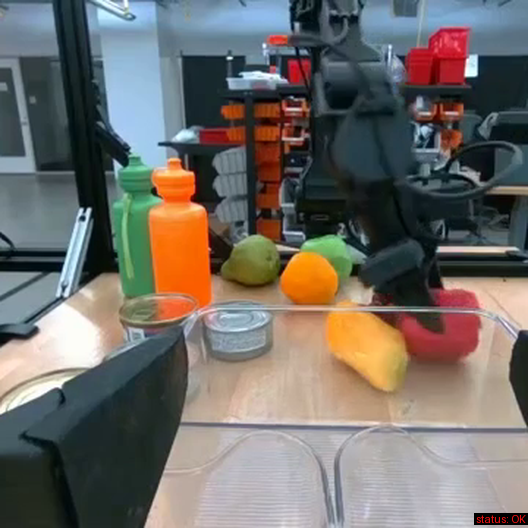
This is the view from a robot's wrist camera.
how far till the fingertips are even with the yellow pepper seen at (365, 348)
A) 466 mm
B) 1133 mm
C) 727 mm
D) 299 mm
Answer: D
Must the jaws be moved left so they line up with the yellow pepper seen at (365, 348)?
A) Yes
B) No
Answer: B
